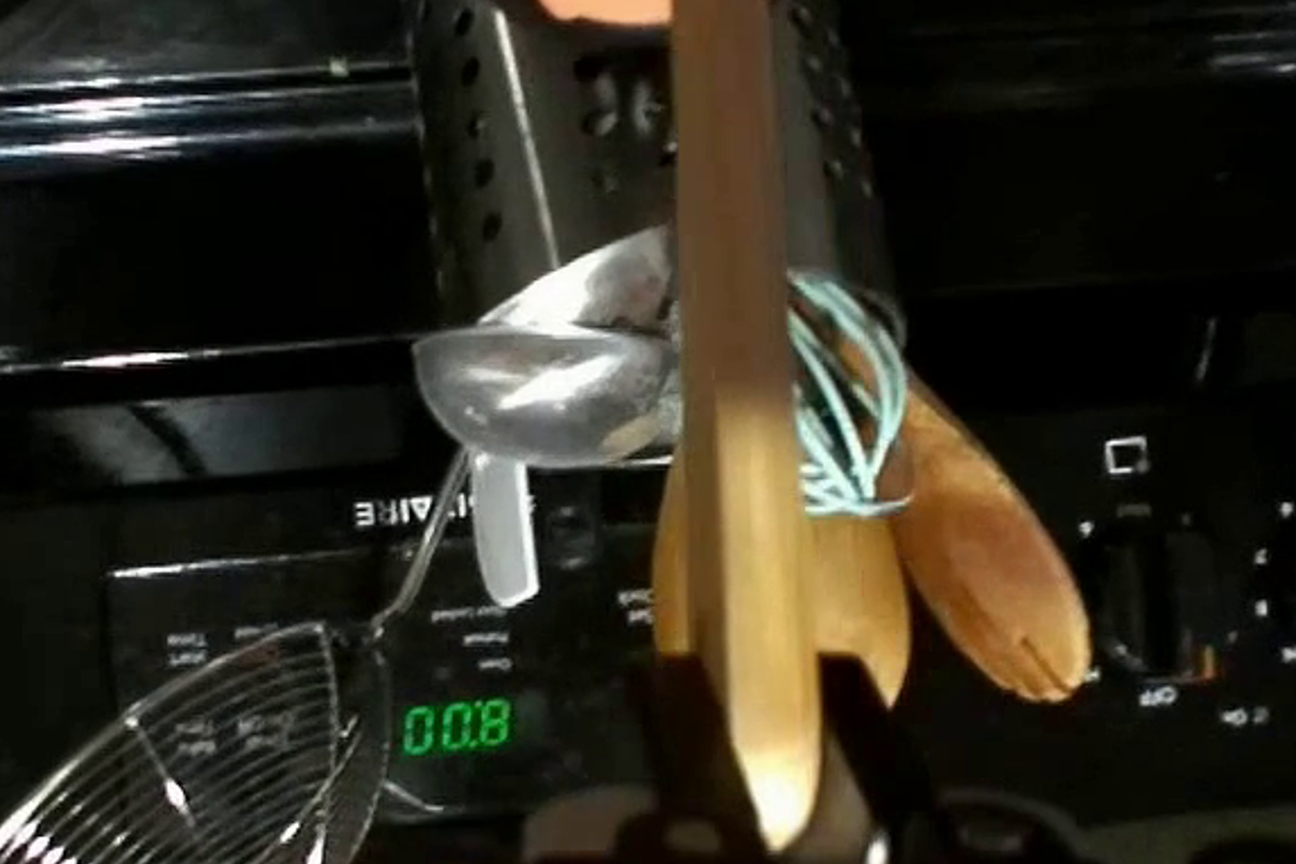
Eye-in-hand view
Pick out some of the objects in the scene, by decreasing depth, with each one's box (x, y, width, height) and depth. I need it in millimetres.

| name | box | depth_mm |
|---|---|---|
| wooden spoon | [891, 385, 201, 316] | 426 |
| wooden spoon | [651, 464, 260, 239] | 381 |
| light blue whisk | [792, 271, 119, 247] | 363 |
| metal ladle | [414, 224, 265, 384] | 341 |

